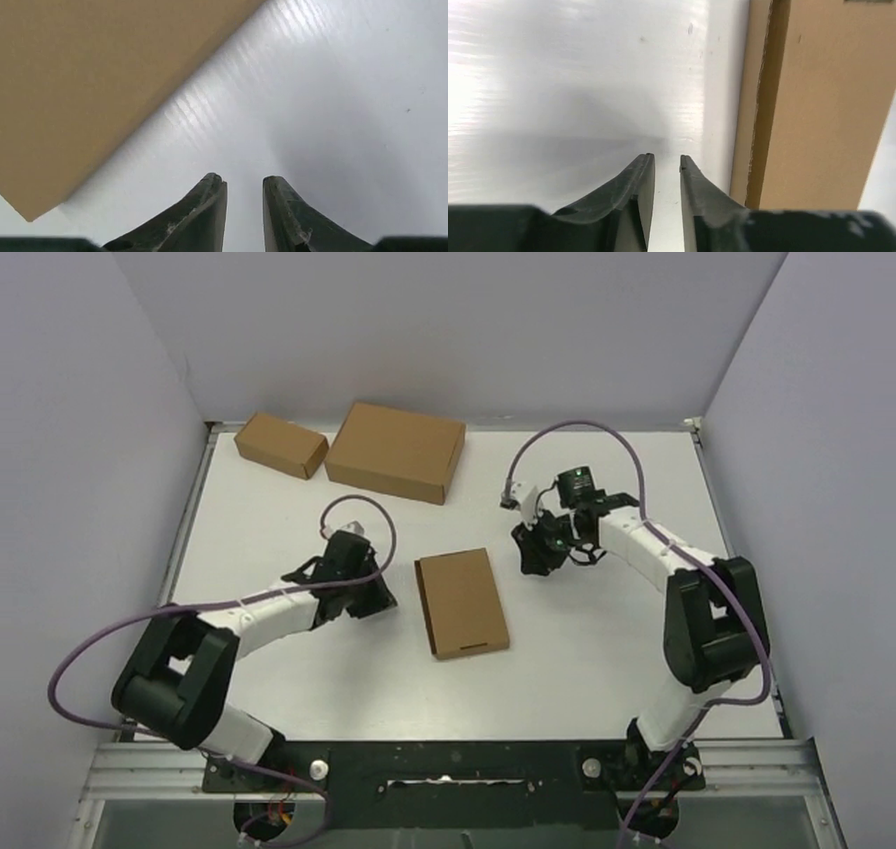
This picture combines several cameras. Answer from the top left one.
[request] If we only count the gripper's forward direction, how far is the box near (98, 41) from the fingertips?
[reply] 6.7 centimeters
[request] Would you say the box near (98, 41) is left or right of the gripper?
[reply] Left
